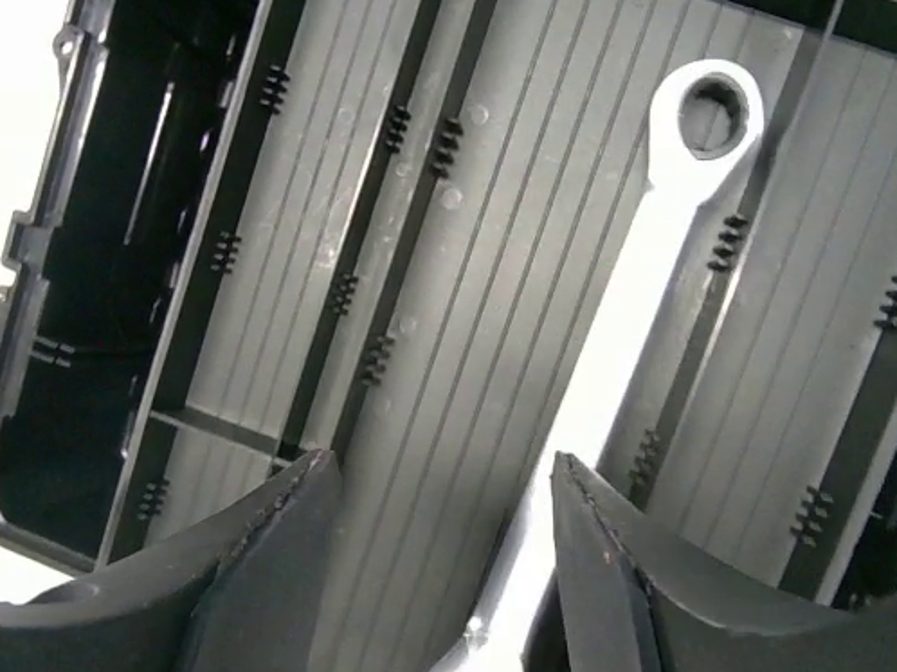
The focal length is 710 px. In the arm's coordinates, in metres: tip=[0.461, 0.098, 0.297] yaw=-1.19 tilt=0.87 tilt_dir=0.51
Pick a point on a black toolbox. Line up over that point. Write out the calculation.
Black toolbox: at (326, 220)
Where the gripper would land: (490, 434)
Offset right in the picture: about -0.075 m
Offset up in the picture: about 0.081 m
Picture right, in the arm's axes = (cos(yaw), sin(yaw)) = (cos(-1.19), sin(-1.19)) = (0.372, -0.928)
Picture up, in the arm's axes = (-sin(yaw), cos(yaw)) = (0.928, 0.372)
Move = offset right * picture right + offset up * picture up = -0.075 * (0.372, -0.928) + 0.081 * (0.928, 0.372) = (0.047, 0.100) m
New position = tip + move = (0.461, 0.098) + (0.047, 0.100) = (0.508, 0.198) m
Length of the move = sqrt(0.047^2 + 0.100^2) = 0.110 m
Already lined up (within 0.02 m)? 0.110 >= 0.02, so no
